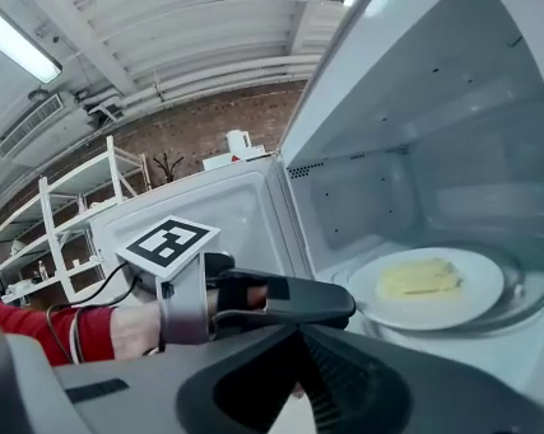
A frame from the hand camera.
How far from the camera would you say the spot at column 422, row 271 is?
0.168 metres
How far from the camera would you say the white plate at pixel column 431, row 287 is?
0.141 metres
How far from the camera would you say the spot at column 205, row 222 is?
0.282 metres
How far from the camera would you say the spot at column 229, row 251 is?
0.293 metres
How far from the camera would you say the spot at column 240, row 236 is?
0.293 metres
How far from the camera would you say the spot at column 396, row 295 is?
0.154 metres
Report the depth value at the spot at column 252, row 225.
0.293 metres
